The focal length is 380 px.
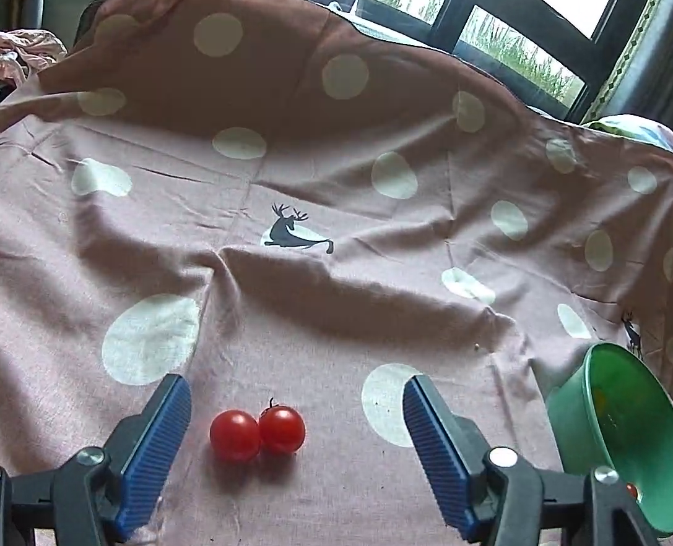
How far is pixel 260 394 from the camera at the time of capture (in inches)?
8.97

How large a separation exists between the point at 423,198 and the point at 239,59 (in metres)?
0.304

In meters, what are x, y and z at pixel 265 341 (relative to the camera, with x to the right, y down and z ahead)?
(-0.049, 0.047, 0.257)

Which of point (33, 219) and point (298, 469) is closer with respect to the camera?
point (298, 469)

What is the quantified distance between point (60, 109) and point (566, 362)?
641mm

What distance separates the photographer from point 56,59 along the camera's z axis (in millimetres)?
400

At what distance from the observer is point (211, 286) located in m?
0.236

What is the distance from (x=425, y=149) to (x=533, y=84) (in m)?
1.070

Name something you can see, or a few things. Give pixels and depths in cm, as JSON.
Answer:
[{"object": "polka-dot cloth", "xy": [152, 264], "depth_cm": 23.1}]

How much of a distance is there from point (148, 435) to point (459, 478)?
7.4 cm

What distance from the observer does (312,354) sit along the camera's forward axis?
0.872 feet

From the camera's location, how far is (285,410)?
0.203 metres

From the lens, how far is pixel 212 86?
17.18 inches

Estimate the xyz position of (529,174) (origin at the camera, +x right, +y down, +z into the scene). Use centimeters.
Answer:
(31.4, -16.1, 54.7)

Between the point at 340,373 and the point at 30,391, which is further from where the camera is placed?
the point at 340,373

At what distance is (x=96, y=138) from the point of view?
0.339 m

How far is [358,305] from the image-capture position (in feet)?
0.949

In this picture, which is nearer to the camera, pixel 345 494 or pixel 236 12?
pixel 345 494
